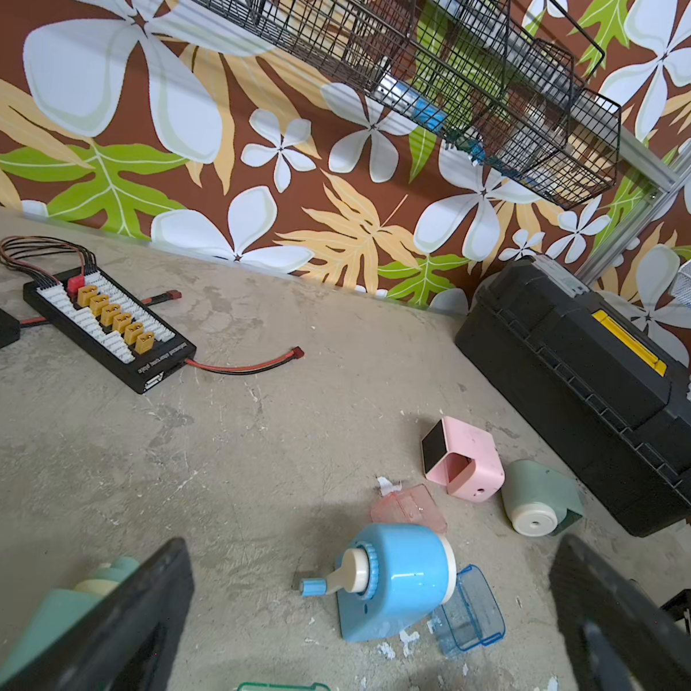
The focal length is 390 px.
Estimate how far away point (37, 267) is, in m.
0.35
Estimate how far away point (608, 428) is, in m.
0.55
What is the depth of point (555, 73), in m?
0.52
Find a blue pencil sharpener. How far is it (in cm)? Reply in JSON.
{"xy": [395, 574], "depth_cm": 26.2}
